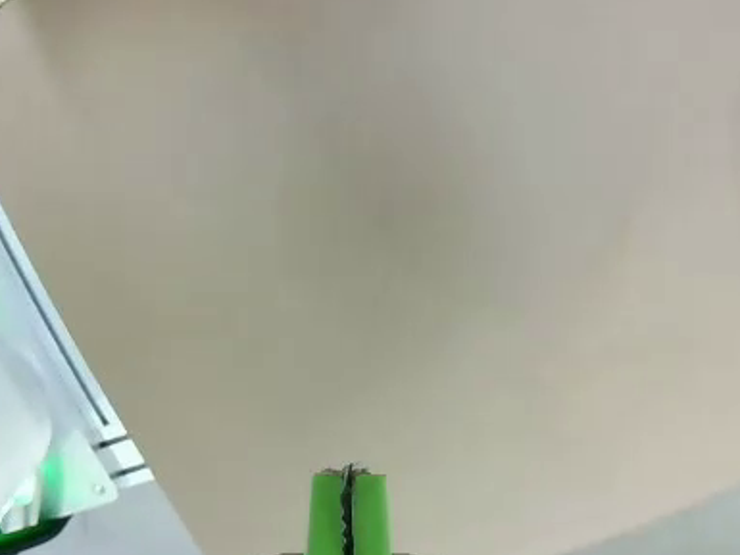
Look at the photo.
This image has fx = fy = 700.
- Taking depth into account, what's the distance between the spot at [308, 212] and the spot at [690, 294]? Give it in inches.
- approx 7.9 in
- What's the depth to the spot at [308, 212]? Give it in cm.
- Estimated at 31.9 cm.
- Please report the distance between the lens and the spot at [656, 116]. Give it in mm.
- 308 mm.
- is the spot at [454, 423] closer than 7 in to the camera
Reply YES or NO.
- NO
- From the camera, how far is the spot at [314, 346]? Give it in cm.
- Roughly 34.1 cm from the viewpoint.
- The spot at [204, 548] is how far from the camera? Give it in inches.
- The camera is 15.0 in from the spot at [204, 548].
